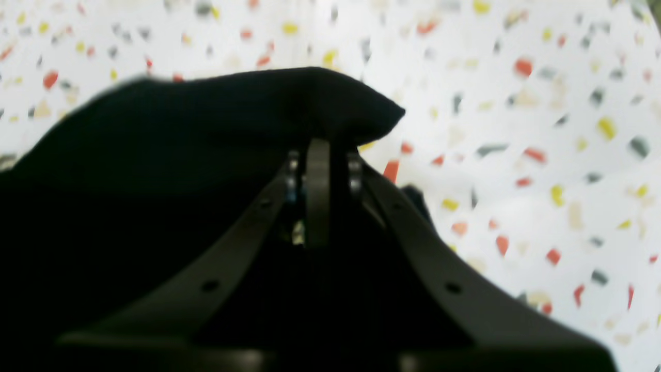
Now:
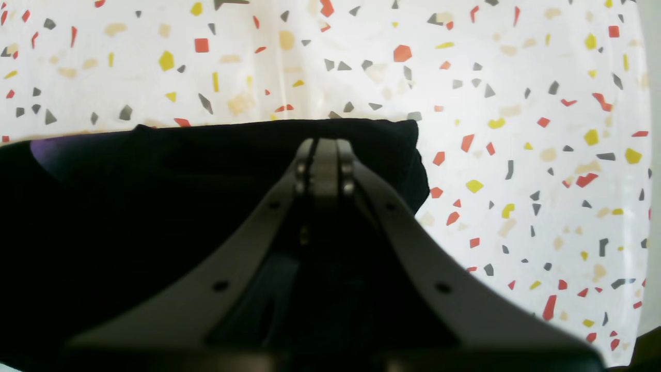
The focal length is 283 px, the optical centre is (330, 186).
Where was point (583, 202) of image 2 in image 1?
out of view
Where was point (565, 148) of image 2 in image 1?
out of view
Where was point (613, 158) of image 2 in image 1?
out of view
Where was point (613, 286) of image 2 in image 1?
out of view
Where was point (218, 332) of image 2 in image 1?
on the gripper
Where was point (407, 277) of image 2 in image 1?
on the gripper
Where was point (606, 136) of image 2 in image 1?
out of view
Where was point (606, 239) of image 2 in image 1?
out of view
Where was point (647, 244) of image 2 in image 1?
out of view
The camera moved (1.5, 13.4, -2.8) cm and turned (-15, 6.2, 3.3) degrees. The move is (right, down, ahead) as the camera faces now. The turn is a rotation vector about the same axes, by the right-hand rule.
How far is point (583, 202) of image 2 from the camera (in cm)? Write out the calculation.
Match in image 1: out of view, so can't triangulate
Estimated depth ≈ 22.1 cm
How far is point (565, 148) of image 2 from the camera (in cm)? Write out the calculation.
Match in image 1: out of view, so can't triangulate
Estimated depth ≈ 21.6 cm
